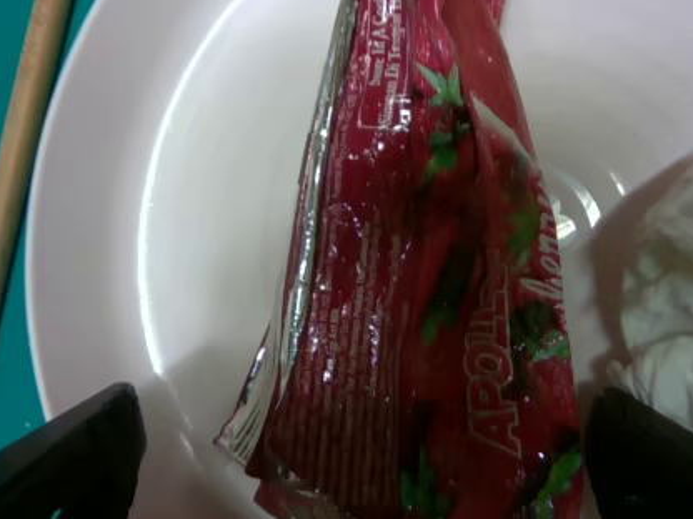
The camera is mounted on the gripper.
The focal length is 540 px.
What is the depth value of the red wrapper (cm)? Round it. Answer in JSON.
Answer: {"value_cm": 8}
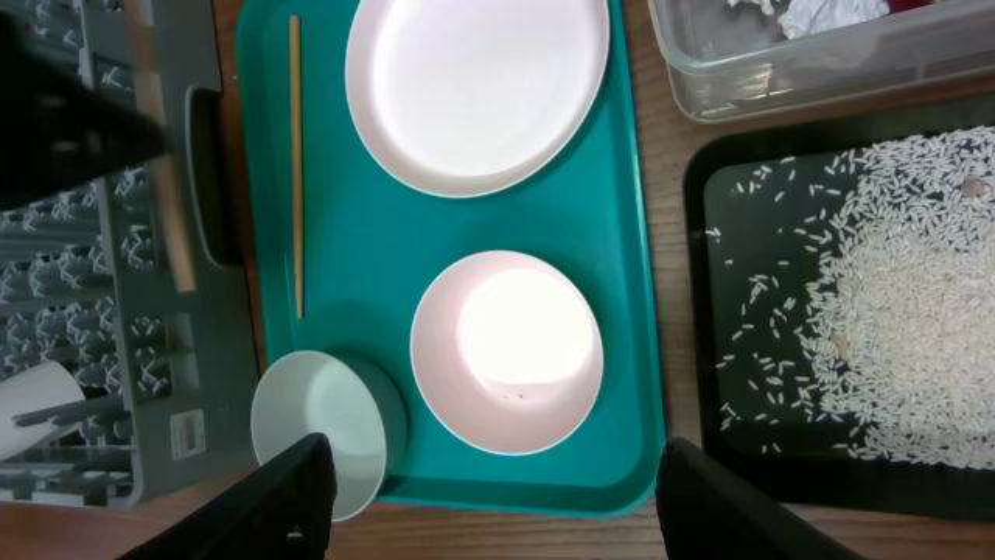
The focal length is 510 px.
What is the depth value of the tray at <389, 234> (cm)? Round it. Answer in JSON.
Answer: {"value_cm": 38}
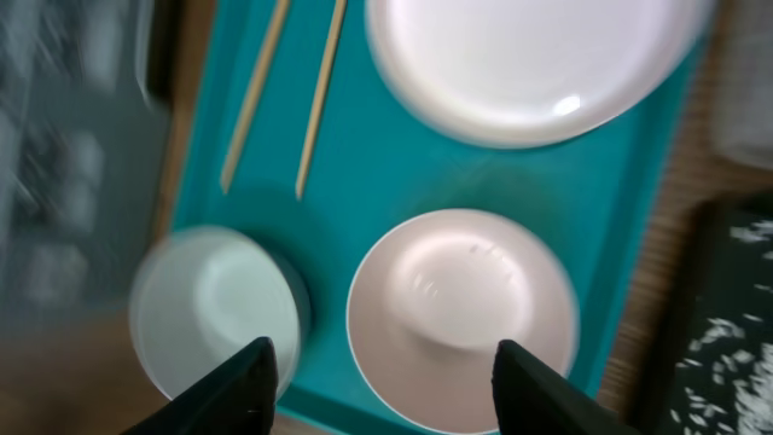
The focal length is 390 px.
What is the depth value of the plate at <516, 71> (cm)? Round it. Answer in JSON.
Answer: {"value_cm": 24}
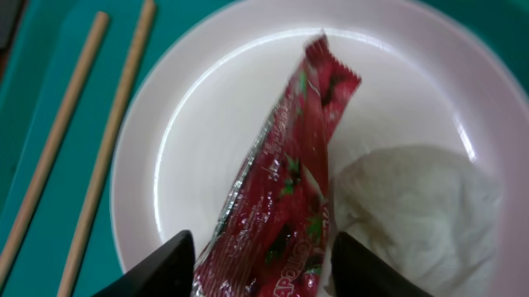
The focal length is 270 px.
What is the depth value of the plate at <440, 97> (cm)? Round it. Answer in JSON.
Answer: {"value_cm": 11}
